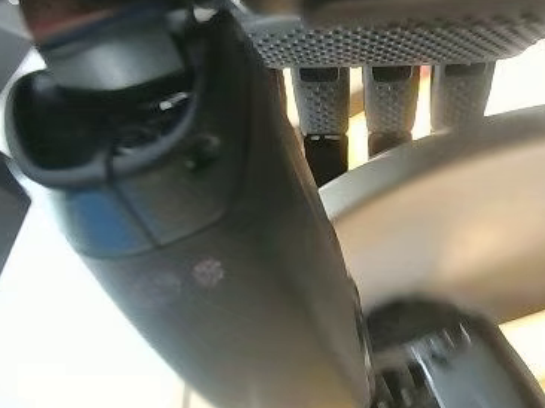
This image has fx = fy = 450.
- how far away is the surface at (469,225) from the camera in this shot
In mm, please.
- 173 millimeters
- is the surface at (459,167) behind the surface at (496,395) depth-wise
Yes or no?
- No
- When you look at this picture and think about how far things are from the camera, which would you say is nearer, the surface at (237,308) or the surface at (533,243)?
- The surface at (237,308)
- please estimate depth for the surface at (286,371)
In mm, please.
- 79 millimeters
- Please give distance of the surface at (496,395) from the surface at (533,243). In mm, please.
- 86 millimeters
